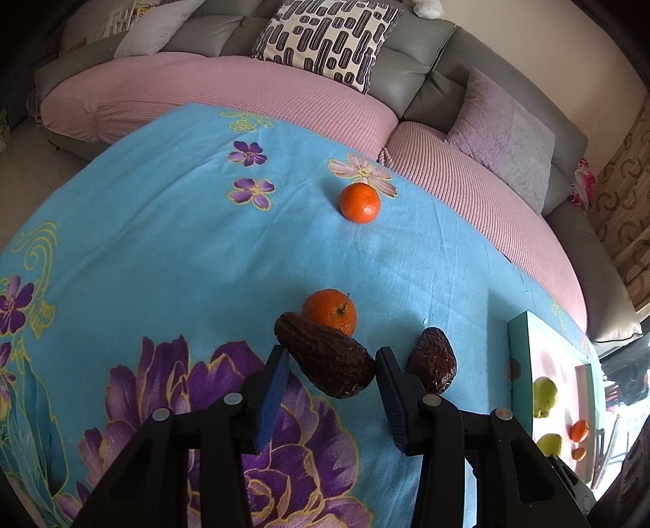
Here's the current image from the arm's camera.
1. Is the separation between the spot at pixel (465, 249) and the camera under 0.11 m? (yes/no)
No.
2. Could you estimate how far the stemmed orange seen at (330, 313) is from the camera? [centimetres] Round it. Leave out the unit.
14
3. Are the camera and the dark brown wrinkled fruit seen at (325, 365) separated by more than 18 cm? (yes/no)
No.
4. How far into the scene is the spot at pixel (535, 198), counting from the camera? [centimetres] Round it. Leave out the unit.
52
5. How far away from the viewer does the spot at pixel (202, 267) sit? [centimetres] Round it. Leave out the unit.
15
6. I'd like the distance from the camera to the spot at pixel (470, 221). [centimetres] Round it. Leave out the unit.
35
